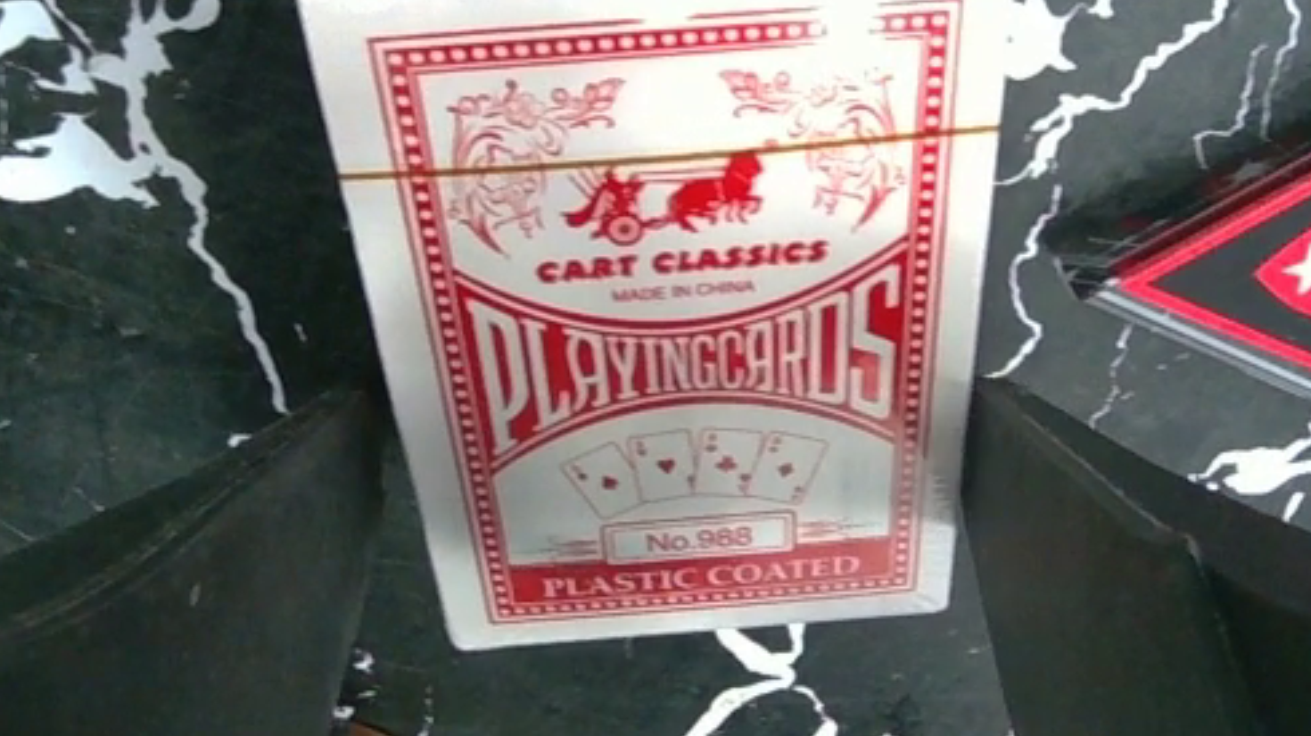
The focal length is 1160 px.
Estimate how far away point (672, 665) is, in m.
0.18
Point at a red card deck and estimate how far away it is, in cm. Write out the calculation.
Location: (662, 103)
Endpoints: (366, 290), (983, 252)
Apparent size = sqrt((983 - 366)**2 + (290 - 252)**2) = 618 px
True size ~ 6.4 cm
Depth = focal length * true size / apparent size = 1160 * 6.4 / 618 = 12.0 cm
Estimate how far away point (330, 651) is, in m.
0.12
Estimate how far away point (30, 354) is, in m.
0.14
